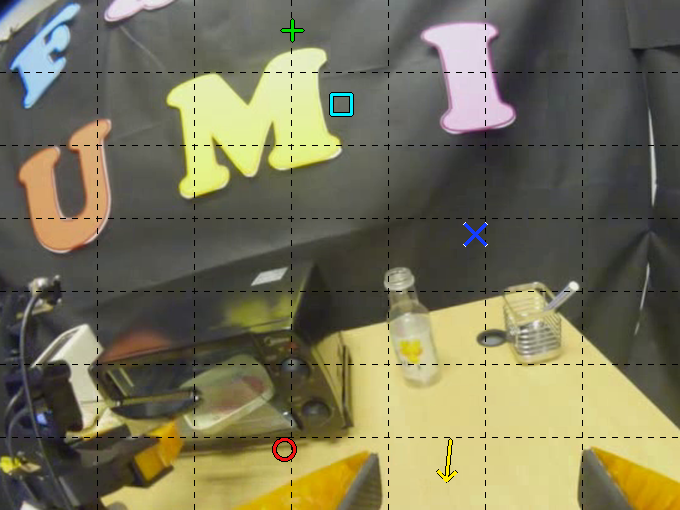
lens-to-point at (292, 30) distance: 29 in
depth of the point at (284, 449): 18 in
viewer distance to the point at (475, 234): 31 in
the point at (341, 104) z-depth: 30 in
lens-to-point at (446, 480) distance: 14 in
